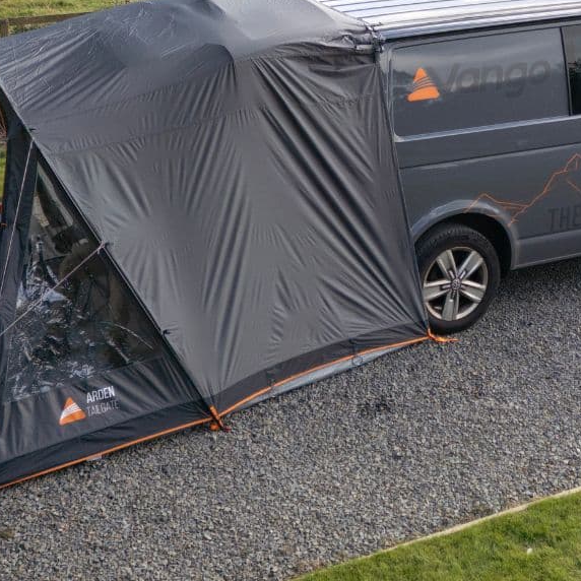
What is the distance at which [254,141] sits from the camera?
22.4 feet

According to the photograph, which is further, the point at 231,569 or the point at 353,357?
the point at 353,357

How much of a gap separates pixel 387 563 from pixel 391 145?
2.90 metres

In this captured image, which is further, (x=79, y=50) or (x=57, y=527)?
(x=79, y=50)

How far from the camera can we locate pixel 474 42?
7.55 meters

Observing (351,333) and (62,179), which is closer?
(62,179)

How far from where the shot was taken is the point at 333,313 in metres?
7.25

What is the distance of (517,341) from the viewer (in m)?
7.82

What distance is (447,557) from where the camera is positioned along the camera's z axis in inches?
221

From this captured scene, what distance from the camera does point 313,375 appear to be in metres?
7.20

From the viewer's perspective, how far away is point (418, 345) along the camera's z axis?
25.4 feet

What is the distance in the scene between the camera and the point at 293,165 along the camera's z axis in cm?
700

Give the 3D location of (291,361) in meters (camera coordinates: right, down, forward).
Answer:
(0.00, 0.44, 7.06)

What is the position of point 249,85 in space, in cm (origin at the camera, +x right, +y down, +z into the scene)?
(-25, -126, 674)

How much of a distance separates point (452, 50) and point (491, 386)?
227 cm

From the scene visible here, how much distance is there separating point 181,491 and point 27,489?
85 cm

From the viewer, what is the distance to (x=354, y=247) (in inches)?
287

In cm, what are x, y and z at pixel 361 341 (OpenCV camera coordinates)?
(46, 34, 739)

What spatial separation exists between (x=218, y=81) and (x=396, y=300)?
6.49ft

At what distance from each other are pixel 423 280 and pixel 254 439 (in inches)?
69.6

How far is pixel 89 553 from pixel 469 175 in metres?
3.64
